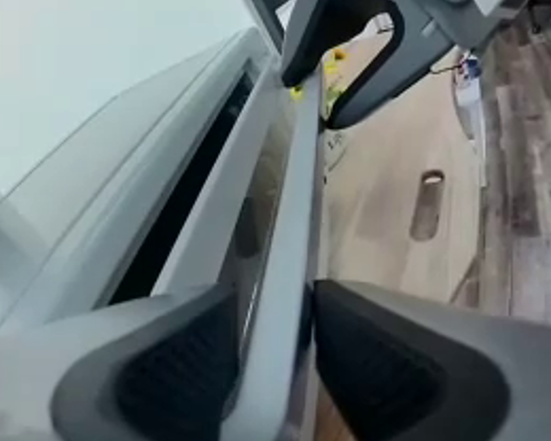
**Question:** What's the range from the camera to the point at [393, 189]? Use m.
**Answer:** The point at [393, 189] sits about 0.439 m away.

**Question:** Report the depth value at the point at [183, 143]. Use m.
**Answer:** 0.180 m.

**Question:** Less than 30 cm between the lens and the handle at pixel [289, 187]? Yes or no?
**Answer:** yes

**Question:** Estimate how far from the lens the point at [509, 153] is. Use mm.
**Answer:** The camera is 1197 mm from the point at [509, 153].

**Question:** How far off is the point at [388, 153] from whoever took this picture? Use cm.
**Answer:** Maybe 49.0 cm.

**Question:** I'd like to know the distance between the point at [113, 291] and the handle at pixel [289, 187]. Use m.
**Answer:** The distance is about 0.086 m.

